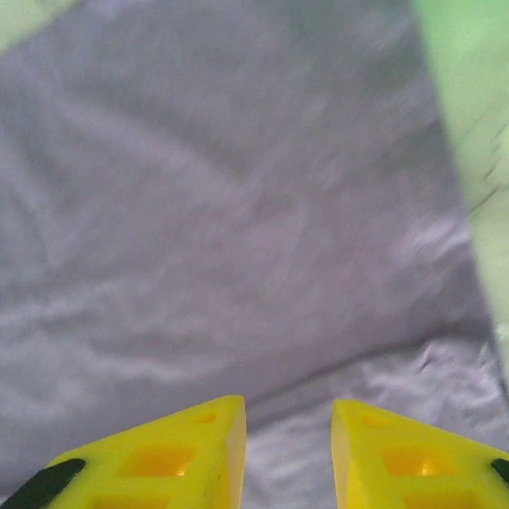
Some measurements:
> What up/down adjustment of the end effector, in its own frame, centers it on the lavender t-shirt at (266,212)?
Up 15 mm
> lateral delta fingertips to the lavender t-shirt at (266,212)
Left 10 mm
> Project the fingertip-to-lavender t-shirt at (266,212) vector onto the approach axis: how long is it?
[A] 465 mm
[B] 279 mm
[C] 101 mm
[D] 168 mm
[C]
